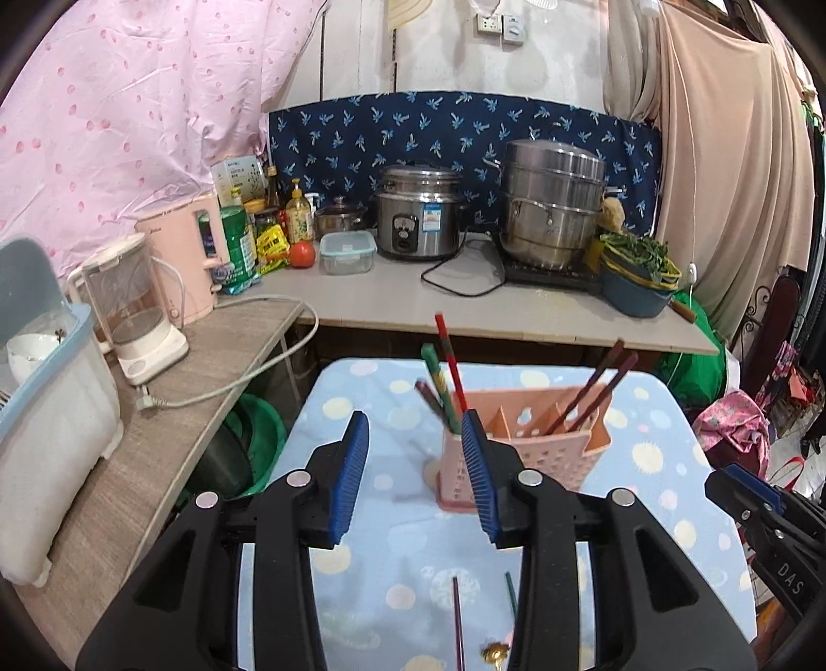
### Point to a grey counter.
(464, 314)

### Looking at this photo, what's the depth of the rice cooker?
791 millimetres.

